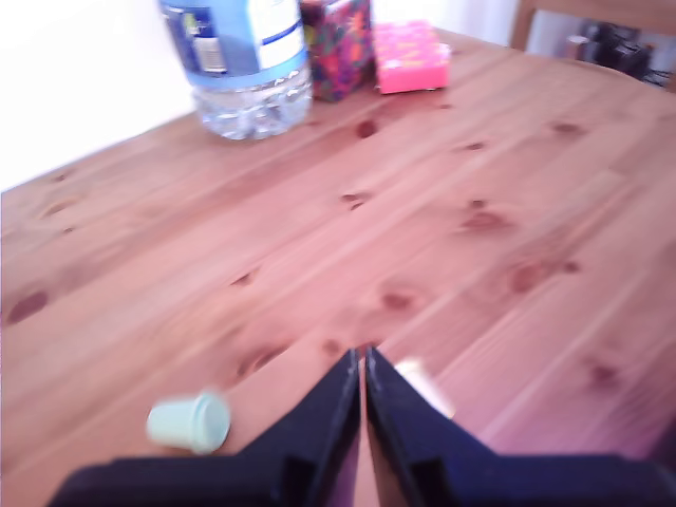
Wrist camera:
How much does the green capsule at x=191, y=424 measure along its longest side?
Looks like 2.1 inches.
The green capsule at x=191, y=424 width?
I'd estimate 1.2 inches.
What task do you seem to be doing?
I seem to be reaching down with my gripper to pick up a small object from a wooden table.
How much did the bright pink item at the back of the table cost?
I can't tell its price from the photo.
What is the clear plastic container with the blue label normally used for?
Holding drinking water
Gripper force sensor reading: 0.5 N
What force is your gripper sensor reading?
My gripper force sensor is reading 0.5 N.
